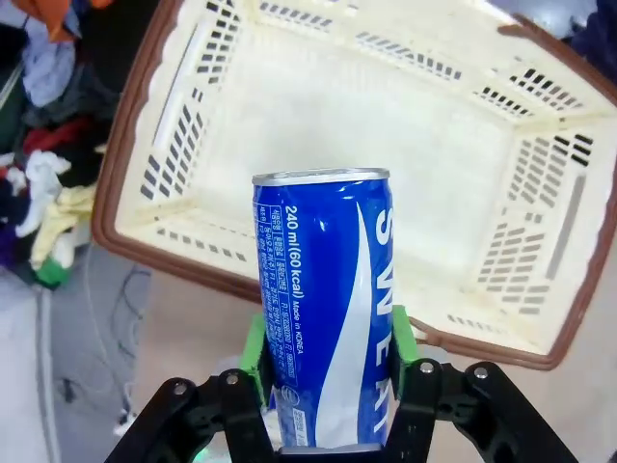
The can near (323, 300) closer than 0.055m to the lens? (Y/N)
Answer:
N
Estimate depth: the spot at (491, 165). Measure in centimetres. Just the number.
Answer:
40.6
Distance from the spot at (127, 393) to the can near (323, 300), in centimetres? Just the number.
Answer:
174.4
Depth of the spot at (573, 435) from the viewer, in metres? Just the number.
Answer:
0.523
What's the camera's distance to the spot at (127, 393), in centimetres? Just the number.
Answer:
141.6
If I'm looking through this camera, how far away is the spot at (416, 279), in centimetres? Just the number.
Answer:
42.1
